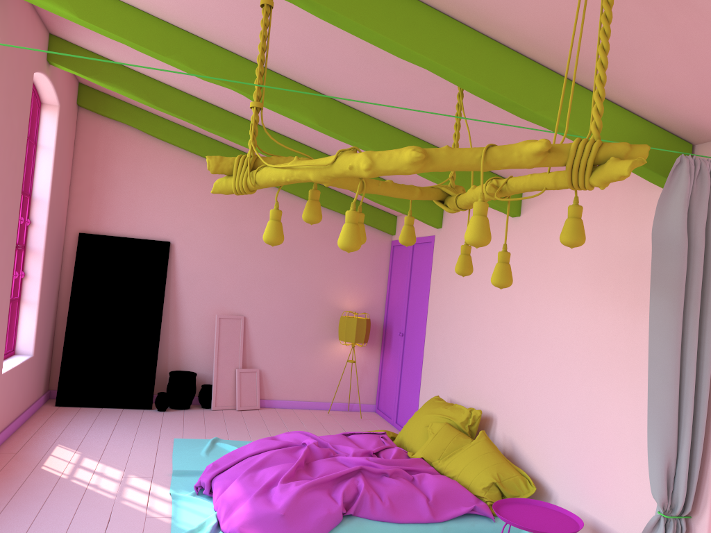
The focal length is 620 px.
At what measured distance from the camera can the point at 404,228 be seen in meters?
3.56

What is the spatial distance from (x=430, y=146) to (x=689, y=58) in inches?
105

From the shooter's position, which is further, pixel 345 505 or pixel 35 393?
pixel 35 393

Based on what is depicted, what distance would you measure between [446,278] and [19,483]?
4.66 metres

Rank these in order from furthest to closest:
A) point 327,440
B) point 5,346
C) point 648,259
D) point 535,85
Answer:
1. point 5,346
2. point 327,440
3. point 648,259
4. point 535,85

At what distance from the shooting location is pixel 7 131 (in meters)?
5.27

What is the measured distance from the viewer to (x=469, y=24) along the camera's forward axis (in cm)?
333

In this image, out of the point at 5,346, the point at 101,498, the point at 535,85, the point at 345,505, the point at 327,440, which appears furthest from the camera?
the point at 5,346

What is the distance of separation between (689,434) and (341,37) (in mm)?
3174

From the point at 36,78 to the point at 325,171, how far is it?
17.4ft

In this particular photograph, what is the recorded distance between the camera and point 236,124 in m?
6.78

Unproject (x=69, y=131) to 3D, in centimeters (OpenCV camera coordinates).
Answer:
(-357, -177, 767)

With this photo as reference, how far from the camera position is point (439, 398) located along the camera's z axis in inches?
257

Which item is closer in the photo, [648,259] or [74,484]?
[648,259]

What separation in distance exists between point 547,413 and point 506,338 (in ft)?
3.03

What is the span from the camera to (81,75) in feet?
20.9

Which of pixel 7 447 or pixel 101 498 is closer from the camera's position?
pixel 101 498

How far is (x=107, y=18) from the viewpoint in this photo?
4.73m

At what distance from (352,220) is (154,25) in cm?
323

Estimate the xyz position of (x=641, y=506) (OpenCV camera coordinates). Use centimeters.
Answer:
(180, 147, 388)

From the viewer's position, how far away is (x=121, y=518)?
4542 millimetres

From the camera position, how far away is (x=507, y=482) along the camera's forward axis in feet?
16.0

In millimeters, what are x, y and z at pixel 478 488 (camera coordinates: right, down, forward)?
(977, 1703, 4882)
